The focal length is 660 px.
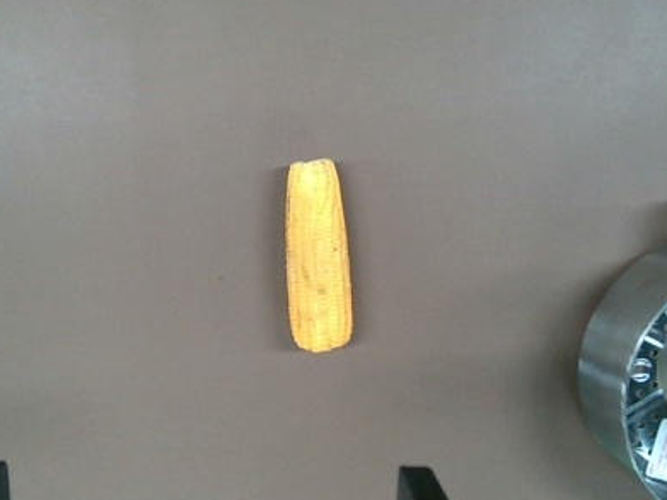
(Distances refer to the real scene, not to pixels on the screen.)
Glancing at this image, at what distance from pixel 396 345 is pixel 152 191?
0.814 ft

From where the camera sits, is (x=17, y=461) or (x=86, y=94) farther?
(x=17, y=461)

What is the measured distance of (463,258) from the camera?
57.8 centimetres

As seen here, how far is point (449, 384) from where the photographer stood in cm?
59.4

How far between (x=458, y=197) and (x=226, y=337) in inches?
9.08

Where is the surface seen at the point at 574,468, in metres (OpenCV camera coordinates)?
(0.211, 0.193, 0.615)

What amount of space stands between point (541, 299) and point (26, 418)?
0.466 meters

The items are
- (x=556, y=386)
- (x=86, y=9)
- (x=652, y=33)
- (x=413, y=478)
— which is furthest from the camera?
(x=556, y=386)

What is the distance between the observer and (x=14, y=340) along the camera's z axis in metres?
0.555

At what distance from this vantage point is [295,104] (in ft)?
1.792

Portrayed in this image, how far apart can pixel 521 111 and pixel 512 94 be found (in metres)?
0.016

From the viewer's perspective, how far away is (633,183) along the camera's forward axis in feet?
1.902

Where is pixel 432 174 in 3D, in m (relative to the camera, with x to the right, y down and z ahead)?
(0.081, -0.063, 0.565)

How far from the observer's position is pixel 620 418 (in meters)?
0.532

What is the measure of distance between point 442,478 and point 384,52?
37.5 centimetres

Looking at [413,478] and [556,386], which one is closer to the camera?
[413,478]

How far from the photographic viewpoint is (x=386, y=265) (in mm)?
573

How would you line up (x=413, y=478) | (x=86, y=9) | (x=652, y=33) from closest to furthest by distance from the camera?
(x=413, y=478)
(x=86, y=9)
(x=652, y=33)

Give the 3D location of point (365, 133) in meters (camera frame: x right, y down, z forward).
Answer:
(0.026, -0.097, 0.555)

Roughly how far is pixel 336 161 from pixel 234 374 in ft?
0.673

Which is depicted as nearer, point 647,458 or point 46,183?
point 46,183

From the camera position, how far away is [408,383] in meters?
0.590

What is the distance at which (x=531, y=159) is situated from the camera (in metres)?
0.569
